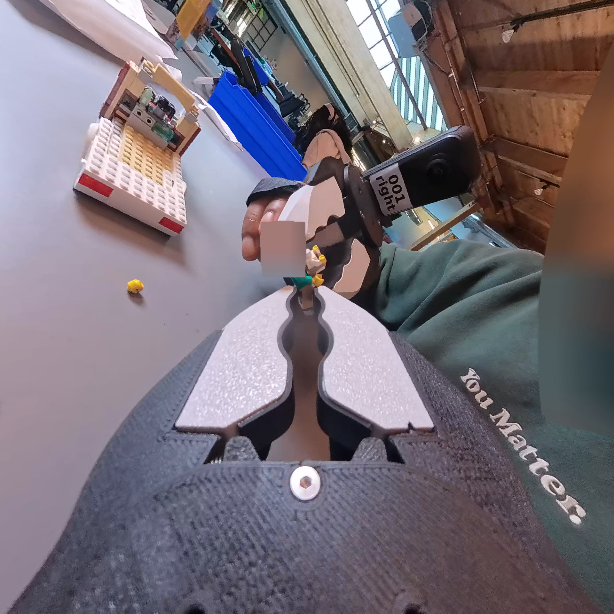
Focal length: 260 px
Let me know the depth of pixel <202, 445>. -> 6.0 centimeters
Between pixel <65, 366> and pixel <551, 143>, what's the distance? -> 552.9 centimeters
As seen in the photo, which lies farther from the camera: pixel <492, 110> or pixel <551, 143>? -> pixel <492, 110>
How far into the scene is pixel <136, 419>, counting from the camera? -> 6.5 centimeters
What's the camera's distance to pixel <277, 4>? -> 474.7 centimeters
